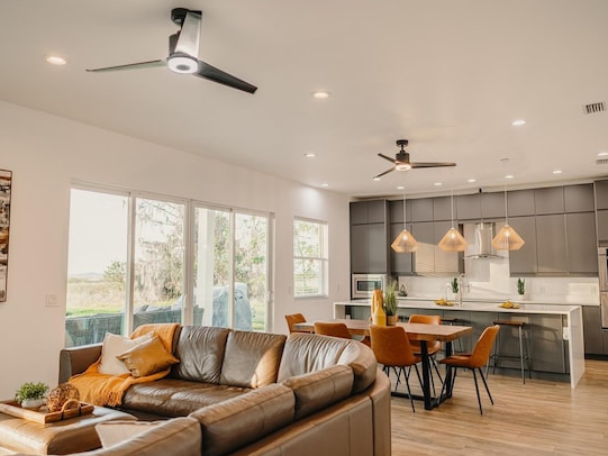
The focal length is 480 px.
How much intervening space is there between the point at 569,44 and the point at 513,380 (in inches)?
167

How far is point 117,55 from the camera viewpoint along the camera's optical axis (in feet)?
11.2

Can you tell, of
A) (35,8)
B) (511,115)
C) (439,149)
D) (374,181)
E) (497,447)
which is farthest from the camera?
(374,181)

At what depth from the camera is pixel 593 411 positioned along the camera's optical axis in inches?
182

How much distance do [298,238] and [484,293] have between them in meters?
3.52

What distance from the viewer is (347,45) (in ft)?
10.6

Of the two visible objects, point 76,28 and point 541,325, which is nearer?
point 76,28

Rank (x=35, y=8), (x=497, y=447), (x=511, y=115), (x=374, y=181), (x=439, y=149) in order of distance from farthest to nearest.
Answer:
(x=374, y=181), (x=439, y=149), (x=511, y=115), (x=497, y=447), (x=35, y=8)

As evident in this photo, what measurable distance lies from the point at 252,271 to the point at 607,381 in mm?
4843

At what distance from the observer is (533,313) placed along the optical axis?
598 centimetres

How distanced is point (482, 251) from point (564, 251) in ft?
4.27

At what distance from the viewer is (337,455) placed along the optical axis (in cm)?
216

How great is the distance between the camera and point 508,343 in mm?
6218

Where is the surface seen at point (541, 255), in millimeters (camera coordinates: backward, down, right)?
(-7994, 458, 3938)

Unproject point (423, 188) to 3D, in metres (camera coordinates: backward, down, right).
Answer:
(-8.73, -0.72, 2.15)

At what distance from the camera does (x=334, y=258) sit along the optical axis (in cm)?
907

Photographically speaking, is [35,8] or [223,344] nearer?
[35,8]

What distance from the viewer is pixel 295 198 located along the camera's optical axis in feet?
26.5

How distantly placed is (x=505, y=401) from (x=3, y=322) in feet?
16.0

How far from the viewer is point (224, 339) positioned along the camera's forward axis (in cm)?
418

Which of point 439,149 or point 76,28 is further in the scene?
point 439,149

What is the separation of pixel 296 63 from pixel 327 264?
5696 mm

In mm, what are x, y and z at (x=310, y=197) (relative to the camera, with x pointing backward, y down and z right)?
(-8488, -540, 119)
